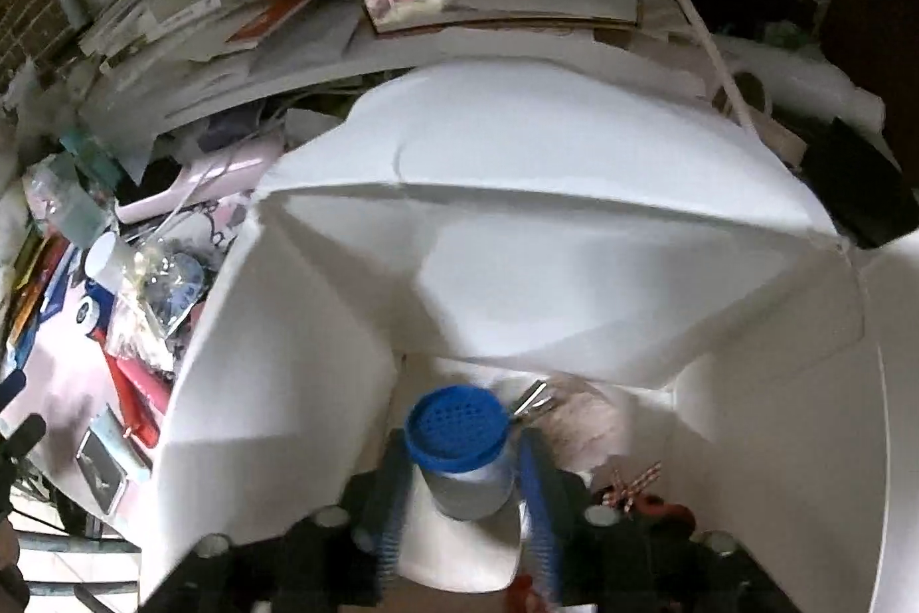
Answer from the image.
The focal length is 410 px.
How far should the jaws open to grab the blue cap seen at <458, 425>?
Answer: 3 centimeters
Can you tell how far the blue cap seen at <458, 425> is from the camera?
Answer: Close to 11 centimeters.
